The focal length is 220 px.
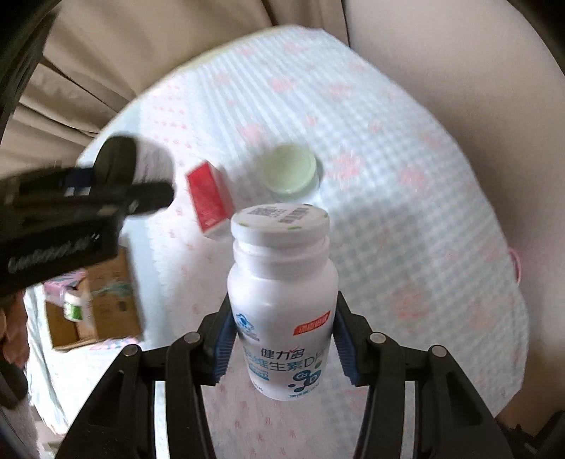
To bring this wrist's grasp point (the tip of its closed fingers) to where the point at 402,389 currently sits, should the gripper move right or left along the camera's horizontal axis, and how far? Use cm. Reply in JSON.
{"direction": "right", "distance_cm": 3.6}

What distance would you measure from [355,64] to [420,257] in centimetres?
40.2

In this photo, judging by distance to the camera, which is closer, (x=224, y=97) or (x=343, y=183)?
(x=343, y=183)

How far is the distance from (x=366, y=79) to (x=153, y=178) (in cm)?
40.8

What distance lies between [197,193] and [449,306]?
14.34 inches

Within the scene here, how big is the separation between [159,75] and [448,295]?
85.5cm

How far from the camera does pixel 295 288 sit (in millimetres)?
79

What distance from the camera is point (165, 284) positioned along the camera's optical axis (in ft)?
1.00

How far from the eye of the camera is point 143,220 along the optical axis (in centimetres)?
34.0

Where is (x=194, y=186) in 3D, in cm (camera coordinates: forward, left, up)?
(28.1, 12.6, 7.8)

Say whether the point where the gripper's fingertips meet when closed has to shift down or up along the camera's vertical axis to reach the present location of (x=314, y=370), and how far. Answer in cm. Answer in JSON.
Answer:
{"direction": "down", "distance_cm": 3.0}

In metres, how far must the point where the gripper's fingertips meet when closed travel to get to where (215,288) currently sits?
0.18

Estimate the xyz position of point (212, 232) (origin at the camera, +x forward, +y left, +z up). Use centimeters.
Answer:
(26.6, 9.0, 1.2)

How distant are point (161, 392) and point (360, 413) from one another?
319 mm

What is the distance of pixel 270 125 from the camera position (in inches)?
12.38

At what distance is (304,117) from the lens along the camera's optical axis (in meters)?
0.30

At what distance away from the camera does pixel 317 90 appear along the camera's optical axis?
12.32 inches

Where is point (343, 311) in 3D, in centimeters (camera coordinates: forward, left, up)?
(9.8, -2.8, -3.4)

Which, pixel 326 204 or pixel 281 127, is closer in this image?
pixel 326 204

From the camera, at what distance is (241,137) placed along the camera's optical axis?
0.32 metres

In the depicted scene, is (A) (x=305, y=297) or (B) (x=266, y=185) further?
(B) (x=266, y=185)

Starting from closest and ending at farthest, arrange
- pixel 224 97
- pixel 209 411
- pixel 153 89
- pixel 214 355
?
pixel 214 355, pixel 209 411, pixel 224 97, pixel 153 89

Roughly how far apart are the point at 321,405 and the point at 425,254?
0.756 feet

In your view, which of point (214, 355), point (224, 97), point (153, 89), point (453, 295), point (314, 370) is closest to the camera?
point (214, 355)

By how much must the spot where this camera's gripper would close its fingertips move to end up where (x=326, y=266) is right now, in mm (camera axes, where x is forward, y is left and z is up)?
(-40, -17, 26)

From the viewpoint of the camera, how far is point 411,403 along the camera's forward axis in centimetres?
19.1

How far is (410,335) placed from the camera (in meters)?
0.21
